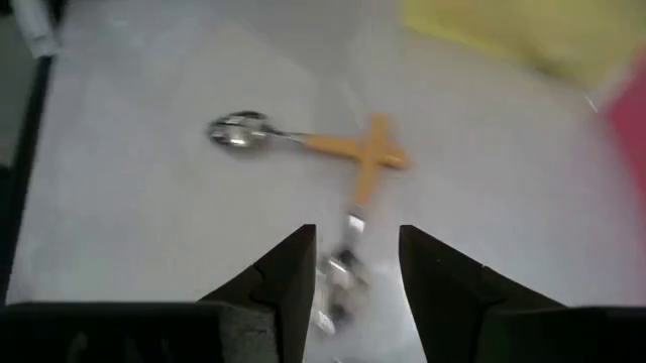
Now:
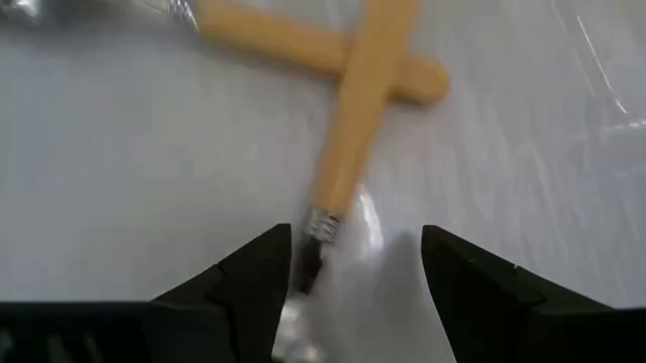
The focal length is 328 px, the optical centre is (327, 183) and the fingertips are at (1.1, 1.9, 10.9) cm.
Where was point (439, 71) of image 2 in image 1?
[406, 152]
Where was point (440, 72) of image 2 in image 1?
[407, 156]
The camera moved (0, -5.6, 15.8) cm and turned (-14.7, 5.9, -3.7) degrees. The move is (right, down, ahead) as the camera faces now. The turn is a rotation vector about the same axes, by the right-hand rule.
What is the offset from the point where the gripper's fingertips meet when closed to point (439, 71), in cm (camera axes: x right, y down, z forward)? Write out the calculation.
Match in image 1: (406, 152)
Lens distortion: small
With the camera's turn undone = (406, 152) rotated by (14.7, -5.9, 3.7) degrees = (379, 69)
Shift in x = 379 - 439 = -60 px
Pixels from centre = 379 - 327 = 52 px
Depth = (focal length · move right - pixels from centre · move ahead) / shift = (328 · 0 - 52 · 15.8) / (-60) = (0 - 821.6) / (-60) = -821.6 / (-60) = 13.7 cm
Right of the camera = (x - centre x) · depth / focal length = (439 - 327) · 13.7 / 328 = 4.7 cm
Down from the camera = (y - centre y) · depth / focal length = (71 - 183) · 13.7 / 328 = -4.7 cm
Offset = (right, down, depth) - fingertips = (4.7, -4.7, 13.7) - (1.1, 1.9, 10.9) = (3.6, -6.6, 2.8) cm
If I closed now, would that point be between the fingertips? no
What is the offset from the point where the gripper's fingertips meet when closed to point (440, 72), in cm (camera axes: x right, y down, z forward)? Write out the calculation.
Match in image 1: (407, 156)
Lens distortion: small
With the camera's turn undone = (407, 156) rotated by (14.7, -5.9, 3.7) degrees = (380, 73)
Shift in x = 380 - 440 = -60 px
Pixels from centre = 380 - 327 = 53 px
Depth = (focal length · move right - pixels from centre · move ahead) / shift = (328 · 0 - 53 · 15.8) / (-60) = (0 - 837.4) / (-60) = -837.4 / (-60) = 14.0 cm
Right of the camera = (x - centre x) · depth / focal length = (440 - 327) · 14.0 / 328 = 4.8 cm
Down from the camera = (y - centre y) · depth / focal length = (72 - 183) · 14.0 / 328 = -4.7 cm
Offset = (right, down, depth) - fingertips = (4.8, -4.7, 14.0) - (1.1, 1.9, 10.9) = (3.7, -6.6, 3.1) cm
If I closed now, would that point be between the fingertips? no
